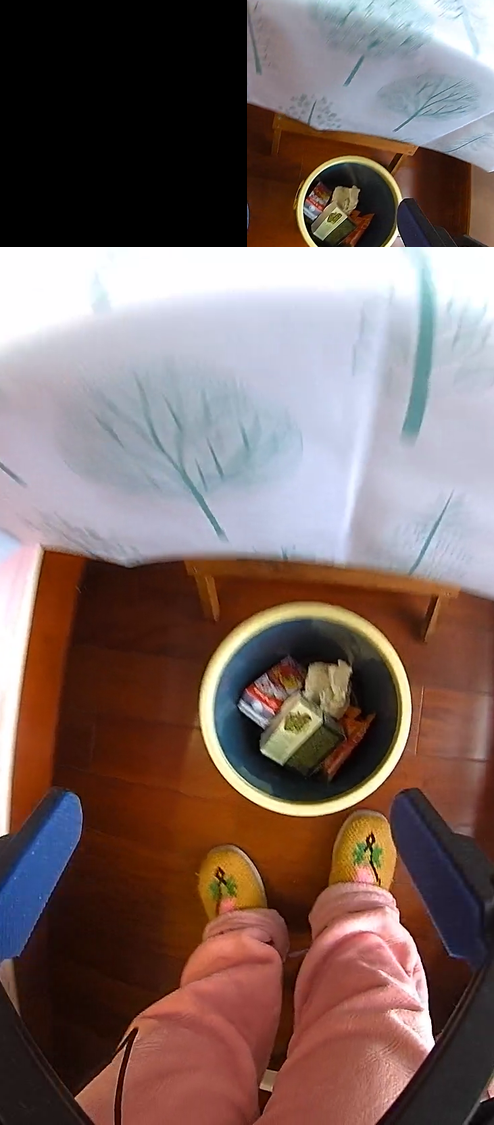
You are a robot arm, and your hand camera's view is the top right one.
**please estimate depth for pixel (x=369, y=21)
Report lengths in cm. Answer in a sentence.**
From the viewpoint of this photo, pixel (x=369, y=21) is 15.6 cm away.

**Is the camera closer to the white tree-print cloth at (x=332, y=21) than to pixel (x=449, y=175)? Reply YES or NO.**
YES

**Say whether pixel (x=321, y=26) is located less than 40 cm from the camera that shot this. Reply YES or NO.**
YES

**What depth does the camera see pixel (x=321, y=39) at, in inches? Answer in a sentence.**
The camera sees pixel (x=321, y=39) at a depth of 6.6 in.

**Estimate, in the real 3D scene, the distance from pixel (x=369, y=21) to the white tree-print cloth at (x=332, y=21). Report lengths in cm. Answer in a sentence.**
The actual distance between pixel (x=369, y=21) and the white tree-print cloth at (x=332, y=21) is close to 2.4 cm.

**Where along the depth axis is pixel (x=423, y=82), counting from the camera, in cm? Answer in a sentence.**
From where the picture was taken, pixel (x=423, y=82) is about 20.6 cm away.

